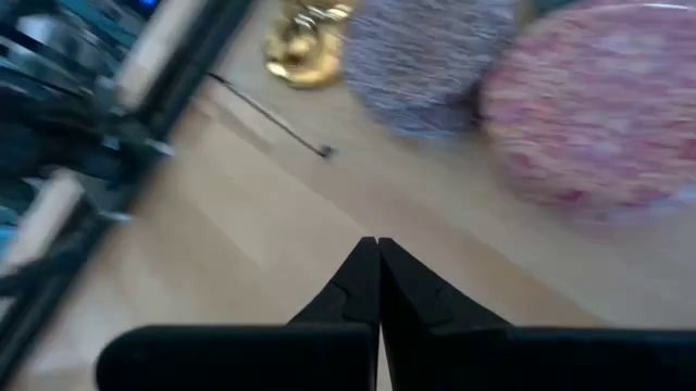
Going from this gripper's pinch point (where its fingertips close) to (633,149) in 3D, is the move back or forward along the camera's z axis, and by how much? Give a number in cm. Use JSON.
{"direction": "back", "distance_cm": 2.5}

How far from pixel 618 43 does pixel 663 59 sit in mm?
10

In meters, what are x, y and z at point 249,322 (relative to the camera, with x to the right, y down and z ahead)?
(-0.092, 0.123, 0.336)

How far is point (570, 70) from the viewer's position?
9.4 centimetres

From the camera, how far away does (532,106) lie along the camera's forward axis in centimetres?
9.6

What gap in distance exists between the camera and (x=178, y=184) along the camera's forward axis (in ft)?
1.41

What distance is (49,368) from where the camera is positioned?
44.5cm

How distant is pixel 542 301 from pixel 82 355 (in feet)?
1.66

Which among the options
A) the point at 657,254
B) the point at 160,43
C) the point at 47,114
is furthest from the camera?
the point at 160,43

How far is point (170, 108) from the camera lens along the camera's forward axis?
457mm

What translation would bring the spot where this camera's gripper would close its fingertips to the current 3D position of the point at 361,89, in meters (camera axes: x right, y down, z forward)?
(-0.005, -0.055, 0.014)

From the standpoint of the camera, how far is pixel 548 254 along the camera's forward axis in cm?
24.6

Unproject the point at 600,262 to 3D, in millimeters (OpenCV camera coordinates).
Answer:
(168, 46, 232)

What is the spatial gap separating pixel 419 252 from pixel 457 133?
0.17 meters

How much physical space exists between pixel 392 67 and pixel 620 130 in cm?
6.7

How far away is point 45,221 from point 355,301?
651mm

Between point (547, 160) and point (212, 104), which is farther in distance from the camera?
point (212, 104)

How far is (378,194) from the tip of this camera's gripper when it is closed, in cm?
20.5

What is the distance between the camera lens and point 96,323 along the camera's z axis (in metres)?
0.43

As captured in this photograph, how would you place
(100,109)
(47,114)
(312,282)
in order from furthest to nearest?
1. (100,109)
2. (47,114)
3. (312,282)

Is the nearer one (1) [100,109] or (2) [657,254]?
(2) [657,254]

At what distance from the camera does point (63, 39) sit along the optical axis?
78.51 inches

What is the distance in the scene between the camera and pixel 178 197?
425 mm

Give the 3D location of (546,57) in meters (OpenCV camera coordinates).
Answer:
(0.056, -0.038, 0.098)

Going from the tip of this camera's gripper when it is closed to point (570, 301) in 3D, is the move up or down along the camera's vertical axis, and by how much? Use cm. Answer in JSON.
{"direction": "down", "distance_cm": 5.3}

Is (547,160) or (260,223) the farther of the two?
(260,223)

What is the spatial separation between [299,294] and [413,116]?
243 millimetres
